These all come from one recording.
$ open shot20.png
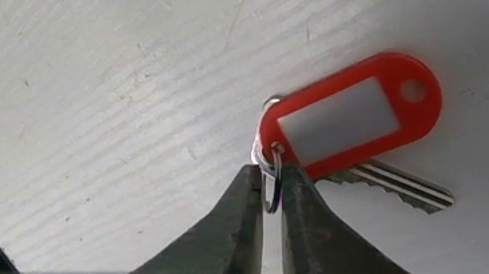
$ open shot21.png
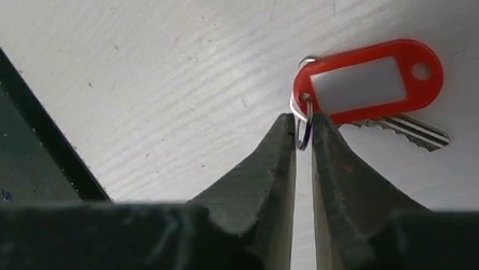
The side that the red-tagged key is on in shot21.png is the right.
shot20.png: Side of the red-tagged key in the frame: right.
